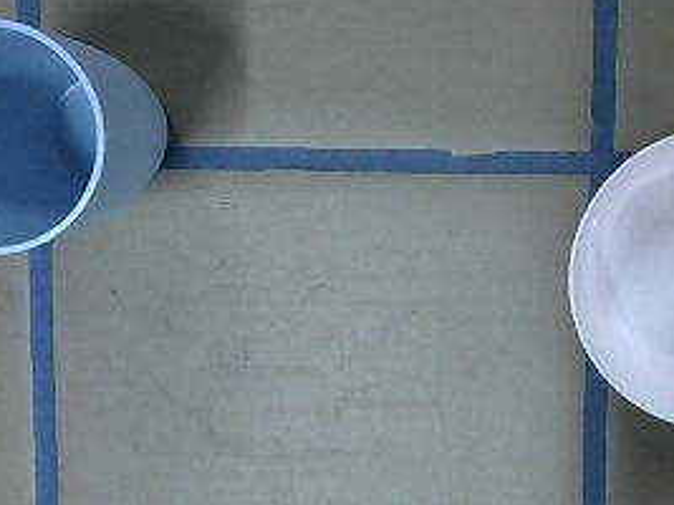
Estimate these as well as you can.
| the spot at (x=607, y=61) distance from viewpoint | 0.475 metres. |
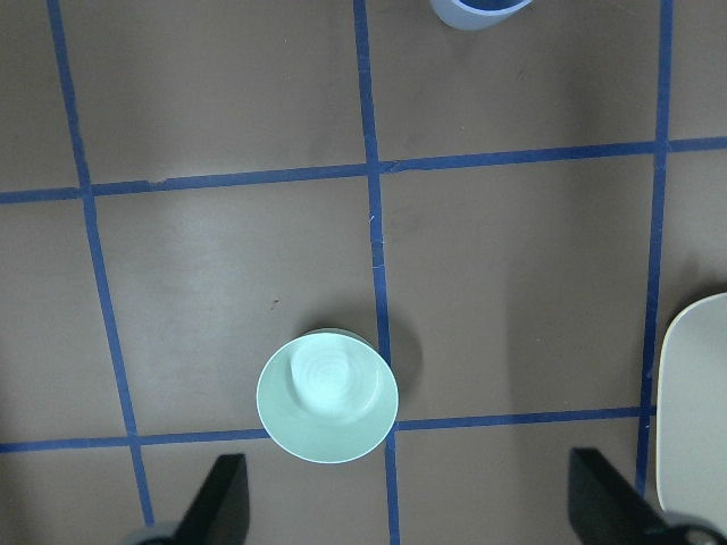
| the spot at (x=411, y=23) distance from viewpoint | 0.407 metres. |
